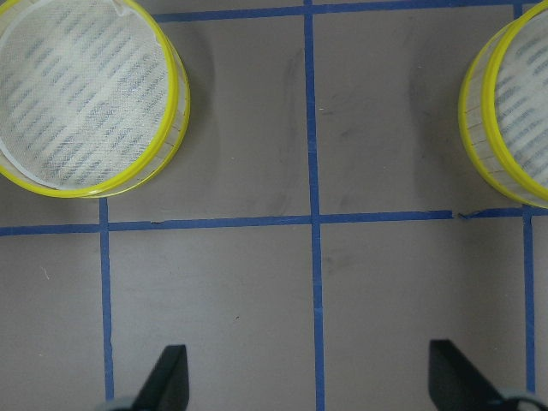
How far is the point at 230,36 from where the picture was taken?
0.450m

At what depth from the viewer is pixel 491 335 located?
0.445 metres

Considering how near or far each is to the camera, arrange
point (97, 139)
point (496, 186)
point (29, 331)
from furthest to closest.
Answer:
point (29, 331)
point (496, 186)
point (97, 139)

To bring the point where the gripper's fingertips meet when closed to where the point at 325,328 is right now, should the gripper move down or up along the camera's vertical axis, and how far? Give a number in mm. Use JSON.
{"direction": "down", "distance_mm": 83}

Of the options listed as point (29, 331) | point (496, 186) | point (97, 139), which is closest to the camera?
point (97, 139)

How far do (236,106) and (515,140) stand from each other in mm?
304

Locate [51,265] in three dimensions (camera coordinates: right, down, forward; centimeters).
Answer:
(-26.5, 7.2, 46.0)

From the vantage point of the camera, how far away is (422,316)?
1.469 ft

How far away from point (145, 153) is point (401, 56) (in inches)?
11.73

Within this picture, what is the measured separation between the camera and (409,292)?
1.469ft

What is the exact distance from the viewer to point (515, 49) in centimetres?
41.9

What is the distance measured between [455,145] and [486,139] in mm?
51

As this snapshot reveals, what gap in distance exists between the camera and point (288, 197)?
0.451 metres

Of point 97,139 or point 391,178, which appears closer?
point 97,139

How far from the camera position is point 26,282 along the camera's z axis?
46.1 centimetres

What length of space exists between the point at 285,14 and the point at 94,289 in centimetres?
38.4

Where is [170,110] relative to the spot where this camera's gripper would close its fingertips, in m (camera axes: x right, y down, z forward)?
(-0.113, -0.148, 0.213)

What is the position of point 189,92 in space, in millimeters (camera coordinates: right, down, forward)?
(-99, -122, 440)

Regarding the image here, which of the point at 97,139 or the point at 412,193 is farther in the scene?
the point at 412,193

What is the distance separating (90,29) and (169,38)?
85mm

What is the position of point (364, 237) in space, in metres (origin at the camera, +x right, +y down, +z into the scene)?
(0.096, 0.039, 0.449)

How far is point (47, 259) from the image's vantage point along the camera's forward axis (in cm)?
46.0

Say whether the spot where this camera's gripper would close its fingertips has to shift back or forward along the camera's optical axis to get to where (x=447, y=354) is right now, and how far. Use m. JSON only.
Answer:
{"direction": "back", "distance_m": 0.028}

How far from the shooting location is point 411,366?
1.472 feet

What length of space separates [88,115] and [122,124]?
0.034m

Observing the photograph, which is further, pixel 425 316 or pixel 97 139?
pixel 425 316

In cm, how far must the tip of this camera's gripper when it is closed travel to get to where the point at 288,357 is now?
31.6
